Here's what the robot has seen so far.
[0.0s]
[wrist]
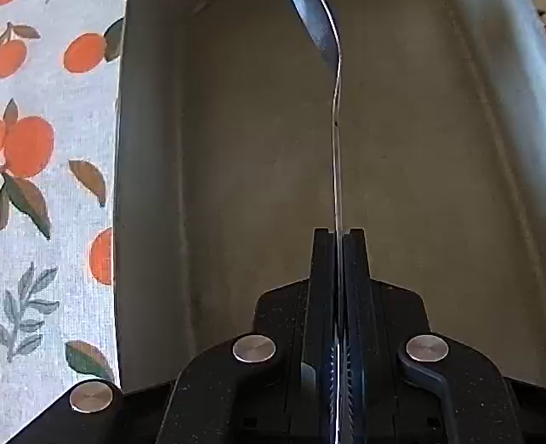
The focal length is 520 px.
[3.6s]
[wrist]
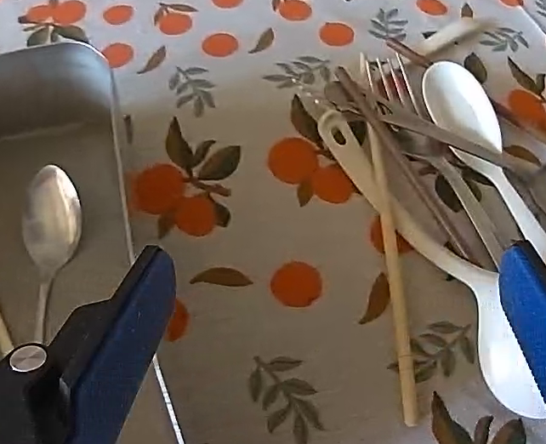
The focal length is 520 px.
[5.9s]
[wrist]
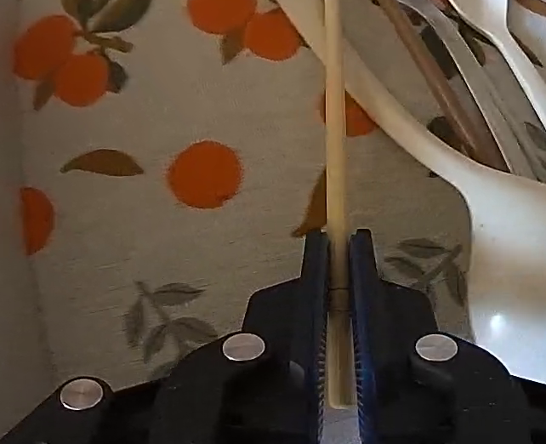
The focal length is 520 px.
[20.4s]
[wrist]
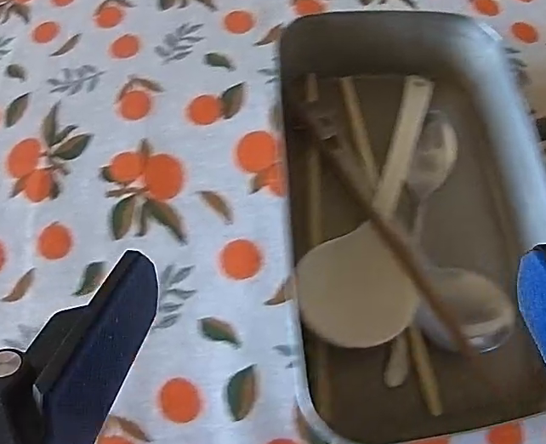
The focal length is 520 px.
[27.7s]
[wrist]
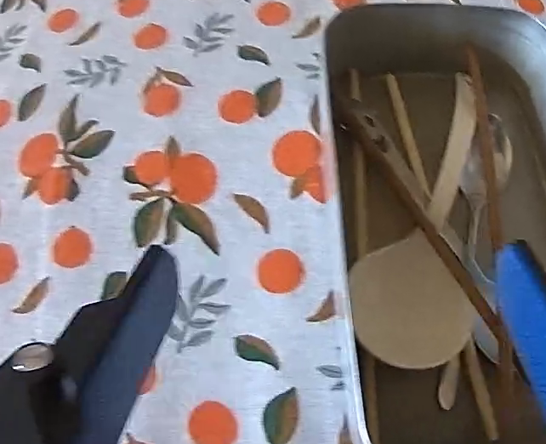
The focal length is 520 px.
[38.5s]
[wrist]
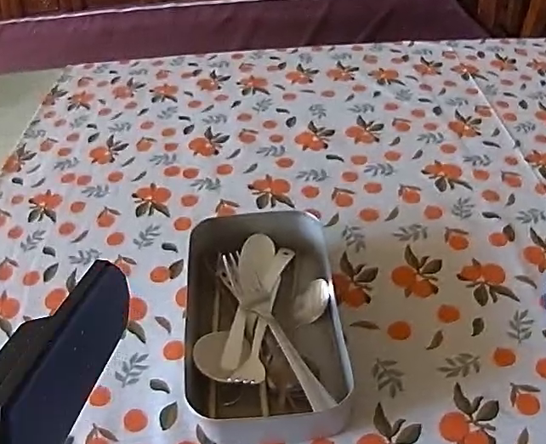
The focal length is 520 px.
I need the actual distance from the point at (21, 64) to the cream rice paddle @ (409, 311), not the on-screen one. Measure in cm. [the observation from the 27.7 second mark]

26.4

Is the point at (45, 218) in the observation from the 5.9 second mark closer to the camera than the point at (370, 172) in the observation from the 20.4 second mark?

yes

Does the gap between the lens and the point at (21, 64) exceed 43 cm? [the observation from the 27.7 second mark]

no

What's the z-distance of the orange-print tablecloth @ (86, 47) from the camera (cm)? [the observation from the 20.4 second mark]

32.1

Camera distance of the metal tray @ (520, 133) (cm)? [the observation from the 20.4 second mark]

23.7

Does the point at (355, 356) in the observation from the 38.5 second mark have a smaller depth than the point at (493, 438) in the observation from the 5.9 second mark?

no

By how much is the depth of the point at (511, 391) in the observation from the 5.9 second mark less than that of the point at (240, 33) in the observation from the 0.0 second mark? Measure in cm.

13.1

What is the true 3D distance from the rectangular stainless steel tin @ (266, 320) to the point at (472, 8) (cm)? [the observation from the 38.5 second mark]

113.0

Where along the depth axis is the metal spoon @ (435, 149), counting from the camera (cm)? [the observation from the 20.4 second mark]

26.5

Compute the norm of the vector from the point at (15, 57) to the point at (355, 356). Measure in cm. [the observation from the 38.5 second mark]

117.6

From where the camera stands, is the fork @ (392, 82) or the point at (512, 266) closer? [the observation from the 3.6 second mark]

point at (512, 266)

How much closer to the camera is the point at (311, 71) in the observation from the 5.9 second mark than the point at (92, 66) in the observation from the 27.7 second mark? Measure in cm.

12.9

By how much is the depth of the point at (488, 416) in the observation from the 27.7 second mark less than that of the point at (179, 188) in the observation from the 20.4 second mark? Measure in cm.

7.8

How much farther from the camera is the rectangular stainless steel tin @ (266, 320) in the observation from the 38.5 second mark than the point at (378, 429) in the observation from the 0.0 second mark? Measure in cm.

37.1

